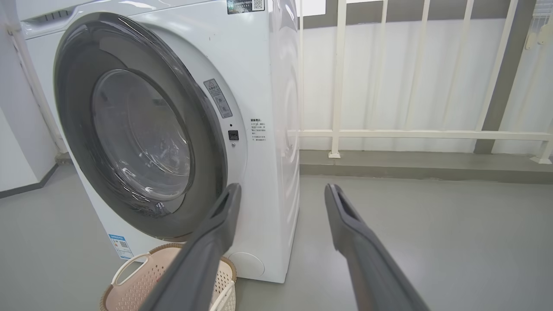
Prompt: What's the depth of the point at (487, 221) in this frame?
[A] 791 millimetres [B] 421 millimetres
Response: [A] 791 millimetres

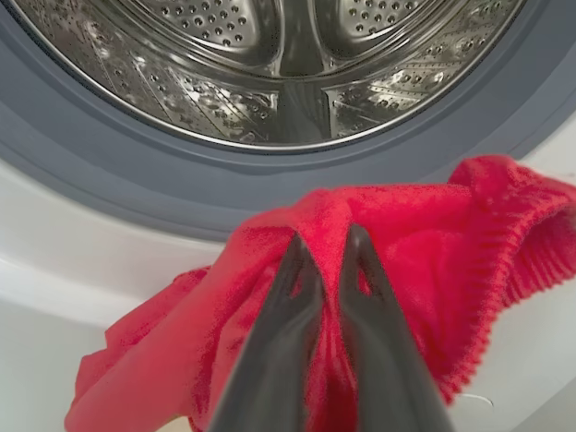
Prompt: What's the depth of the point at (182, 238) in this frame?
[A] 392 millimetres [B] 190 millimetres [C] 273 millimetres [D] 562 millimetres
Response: [C] 273 millimetres

